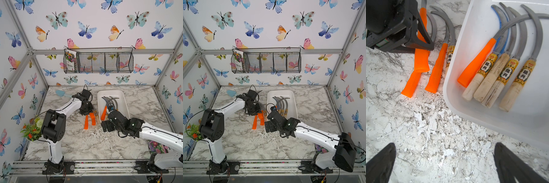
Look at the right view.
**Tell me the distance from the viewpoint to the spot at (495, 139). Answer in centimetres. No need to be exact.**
Estimated at 25 cm.

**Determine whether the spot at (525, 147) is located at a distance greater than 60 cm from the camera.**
no

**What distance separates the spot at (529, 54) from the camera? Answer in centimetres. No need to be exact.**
It's about 29 cm away.

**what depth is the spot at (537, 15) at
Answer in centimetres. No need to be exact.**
About 31 cm.

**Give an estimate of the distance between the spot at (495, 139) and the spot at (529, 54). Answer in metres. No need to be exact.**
My estimate is 0.21 m.

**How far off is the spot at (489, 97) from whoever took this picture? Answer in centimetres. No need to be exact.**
The spot at (489, 97) sits about 24 cm away.

